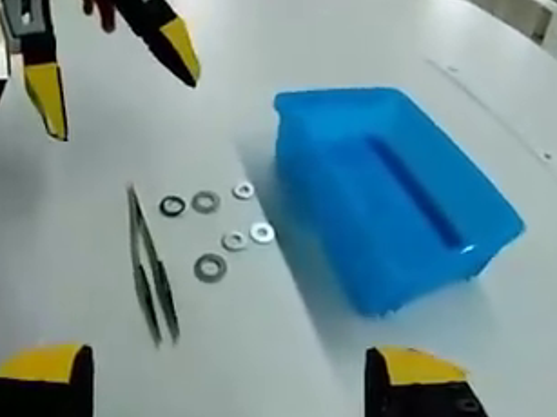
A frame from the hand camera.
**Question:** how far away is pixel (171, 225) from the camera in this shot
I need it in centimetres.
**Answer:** approximately 24.3 cm

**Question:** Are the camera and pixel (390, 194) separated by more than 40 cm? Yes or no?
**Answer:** no

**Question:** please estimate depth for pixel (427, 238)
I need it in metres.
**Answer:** approximately 0.266 m

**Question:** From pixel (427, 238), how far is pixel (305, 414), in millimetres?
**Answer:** approximately 154 mm

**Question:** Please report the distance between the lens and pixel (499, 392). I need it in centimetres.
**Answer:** approximately 18.9 cm

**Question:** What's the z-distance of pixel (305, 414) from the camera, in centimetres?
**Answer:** approximately 17.4 cm

